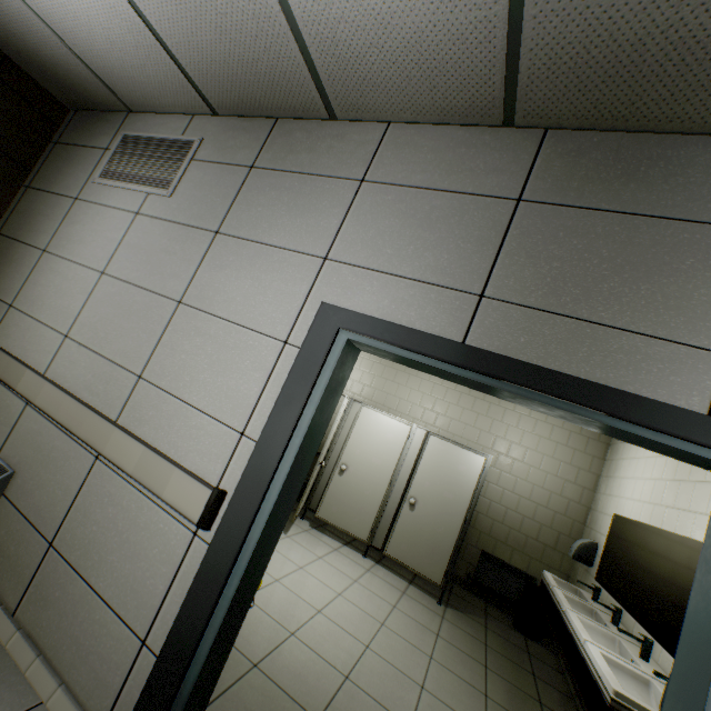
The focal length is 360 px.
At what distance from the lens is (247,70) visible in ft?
6.67

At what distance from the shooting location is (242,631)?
8.46ft

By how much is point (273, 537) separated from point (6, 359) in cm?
234

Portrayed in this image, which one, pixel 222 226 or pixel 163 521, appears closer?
pixel 163 521

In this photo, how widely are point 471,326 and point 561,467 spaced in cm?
515

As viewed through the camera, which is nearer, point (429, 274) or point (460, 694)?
point (429, 274)

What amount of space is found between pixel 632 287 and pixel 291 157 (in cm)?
192

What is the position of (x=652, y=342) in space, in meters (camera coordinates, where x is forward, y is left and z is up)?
(1.27, -1.06, 0.05)

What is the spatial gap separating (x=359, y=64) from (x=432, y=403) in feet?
17.7

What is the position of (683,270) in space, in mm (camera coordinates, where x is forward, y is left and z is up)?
(1302, -1202, 311)

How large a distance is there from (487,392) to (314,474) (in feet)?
13.0

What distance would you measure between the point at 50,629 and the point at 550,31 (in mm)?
3385

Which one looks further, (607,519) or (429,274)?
(607,519)

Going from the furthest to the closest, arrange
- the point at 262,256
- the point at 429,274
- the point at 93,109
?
the point at 93,109 → the point at 262,256 → the point at 429,274

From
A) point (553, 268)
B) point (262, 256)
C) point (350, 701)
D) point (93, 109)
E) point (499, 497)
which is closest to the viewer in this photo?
point (553, 268)

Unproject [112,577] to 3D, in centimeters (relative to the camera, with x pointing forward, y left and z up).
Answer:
(172, 117, -107)

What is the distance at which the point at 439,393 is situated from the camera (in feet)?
21.1

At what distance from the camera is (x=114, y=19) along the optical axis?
81.8 inches

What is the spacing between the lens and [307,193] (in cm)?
204

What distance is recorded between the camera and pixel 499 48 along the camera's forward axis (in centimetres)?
141

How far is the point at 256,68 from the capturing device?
199cm

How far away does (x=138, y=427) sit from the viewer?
1944 millimetres

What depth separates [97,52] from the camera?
2.42m
